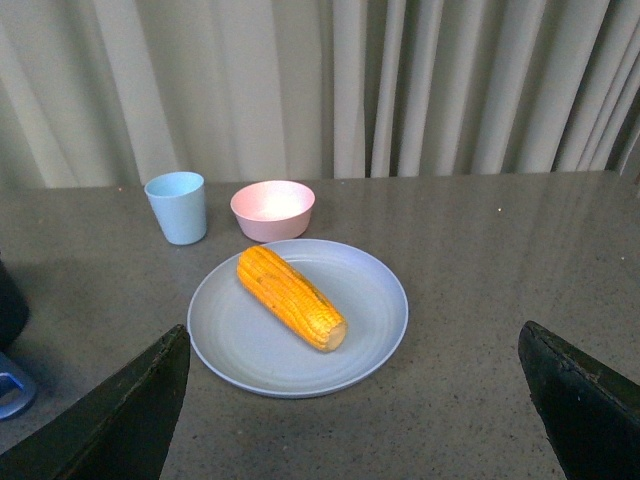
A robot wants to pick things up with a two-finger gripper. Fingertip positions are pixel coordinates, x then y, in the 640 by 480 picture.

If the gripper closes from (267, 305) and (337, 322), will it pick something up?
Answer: No

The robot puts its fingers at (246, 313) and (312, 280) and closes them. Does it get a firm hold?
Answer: Yes

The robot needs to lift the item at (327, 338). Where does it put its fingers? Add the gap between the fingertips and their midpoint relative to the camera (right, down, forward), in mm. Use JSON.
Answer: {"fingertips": [[247, 315], [317, 283]], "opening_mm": 88, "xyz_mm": [-39, 58, 431]}

